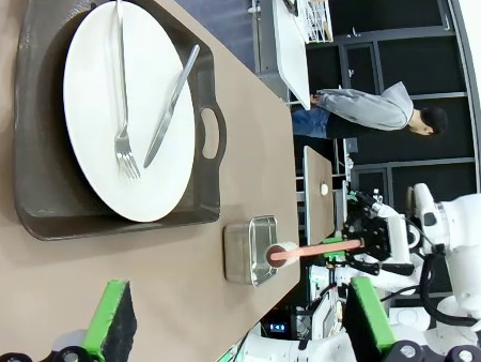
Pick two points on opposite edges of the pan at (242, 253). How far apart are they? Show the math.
Real span ≈ 11.1 cm
Edge pixels: (249, 220), (249, 284)
Apparent span = 284 − 220 = 64 px
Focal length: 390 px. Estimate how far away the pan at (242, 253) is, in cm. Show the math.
Distance from the camera = focal length × real span / apparent span = 390 × 11.1 / 64 = 67.6 cm
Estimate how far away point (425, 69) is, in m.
3.860
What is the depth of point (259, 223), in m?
0.747
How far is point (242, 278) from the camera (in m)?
0.663
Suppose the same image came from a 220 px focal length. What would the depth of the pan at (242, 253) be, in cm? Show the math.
Distance from the camera = focal length × real span / apparent span = 220 × 11.1 / 64 = 38.2 cm
